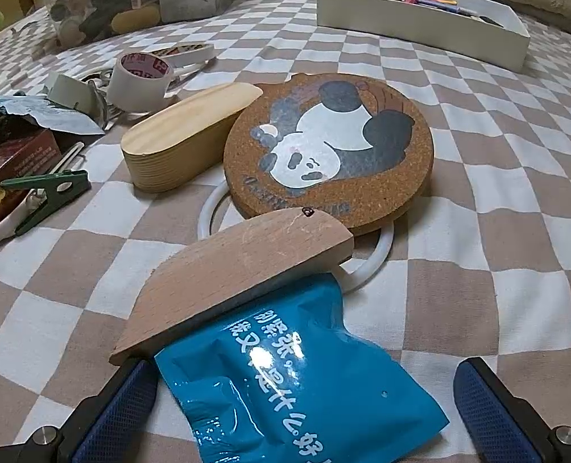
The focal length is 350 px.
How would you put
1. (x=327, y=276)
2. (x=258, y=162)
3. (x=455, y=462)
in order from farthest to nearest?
(x=258, y=162) > (x=327, y=276) > (x=455, y=462)

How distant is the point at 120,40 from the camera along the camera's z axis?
0.44 m

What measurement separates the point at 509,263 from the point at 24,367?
198mm

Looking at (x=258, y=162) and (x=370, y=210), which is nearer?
(x=370, y=210)

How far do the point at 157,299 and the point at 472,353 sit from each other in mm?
104

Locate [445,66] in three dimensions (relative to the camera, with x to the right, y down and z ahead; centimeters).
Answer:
(15.6, -16.9, 29.7)

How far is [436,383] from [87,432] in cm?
9.9

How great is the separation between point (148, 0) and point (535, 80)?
0.57 metres

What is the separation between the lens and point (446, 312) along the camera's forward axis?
111 mm

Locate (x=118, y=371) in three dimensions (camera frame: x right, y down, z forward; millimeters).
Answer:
(-50, 40, 90)

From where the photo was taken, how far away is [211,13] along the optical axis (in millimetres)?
494

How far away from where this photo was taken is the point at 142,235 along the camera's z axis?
0.14 m

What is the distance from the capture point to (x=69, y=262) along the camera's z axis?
0.440 ft

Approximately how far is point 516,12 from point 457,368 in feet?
3.19

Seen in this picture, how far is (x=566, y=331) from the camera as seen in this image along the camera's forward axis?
0.326 ft

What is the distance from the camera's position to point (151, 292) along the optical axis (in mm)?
105

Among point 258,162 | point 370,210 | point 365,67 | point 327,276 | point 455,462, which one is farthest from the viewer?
point 365,67

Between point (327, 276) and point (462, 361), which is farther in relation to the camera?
point (327, 276)

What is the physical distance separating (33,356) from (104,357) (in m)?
0.03

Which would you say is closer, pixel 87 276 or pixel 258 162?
pixel 87 276

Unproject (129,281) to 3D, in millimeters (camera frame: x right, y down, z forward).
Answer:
(-61, 19, 126)

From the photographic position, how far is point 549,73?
1.080 feet

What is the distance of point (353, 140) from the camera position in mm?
151
